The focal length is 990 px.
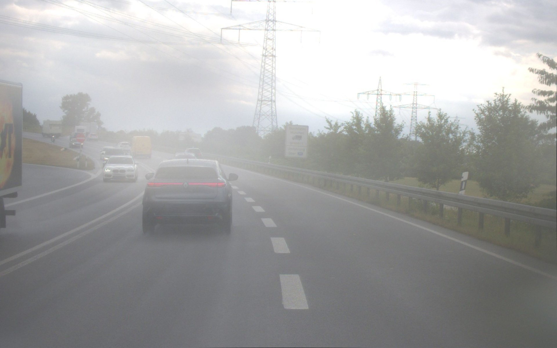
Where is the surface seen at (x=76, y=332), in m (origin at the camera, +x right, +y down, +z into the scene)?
(-1.79, 1.44, 8.89)

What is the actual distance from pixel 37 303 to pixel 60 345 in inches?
91.7

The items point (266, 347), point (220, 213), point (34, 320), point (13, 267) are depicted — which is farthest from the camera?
point (220, 213)

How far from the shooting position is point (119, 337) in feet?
27.7

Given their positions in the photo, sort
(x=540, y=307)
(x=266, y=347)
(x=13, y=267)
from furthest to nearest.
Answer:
(x=13, y=267)
(x=540, y=307)
(x=266, y=347)

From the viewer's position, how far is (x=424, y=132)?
49.0m

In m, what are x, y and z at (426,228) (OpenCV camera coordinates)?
(3.30, 1.26, 21.86)

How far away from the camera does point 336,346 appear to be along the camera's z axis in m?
8.15

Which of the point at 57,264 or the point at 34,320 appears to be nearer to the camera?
the point at 34,320

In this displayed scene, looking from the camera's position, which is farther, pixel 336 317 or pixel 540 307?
pixel 540 307

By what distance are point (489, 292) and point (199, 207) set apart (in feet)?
25.8

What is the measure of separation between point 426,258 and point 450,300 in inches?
167

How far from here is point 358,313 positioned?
392 inches

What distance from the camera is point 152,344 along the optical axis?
26.6 ft

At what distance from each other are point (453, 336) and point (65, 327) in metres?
3.45

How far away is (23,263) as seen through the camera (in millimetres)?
14422

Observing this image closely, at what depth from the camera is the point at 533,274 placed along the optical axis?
1335cm

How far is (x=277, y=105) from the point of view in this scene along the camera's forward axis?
70027 millimetres

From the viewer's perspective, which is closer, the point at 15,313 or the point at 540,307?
the point at 15,313

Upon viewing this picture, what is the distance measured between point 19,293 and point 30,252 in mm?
4852

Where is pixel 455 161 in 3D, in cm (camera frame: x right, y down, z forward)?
(876, -42, 4857)

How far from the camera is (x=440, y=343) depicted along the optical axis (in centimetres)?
829

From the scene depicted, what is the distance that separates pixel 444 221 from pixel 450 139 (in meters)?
25.7
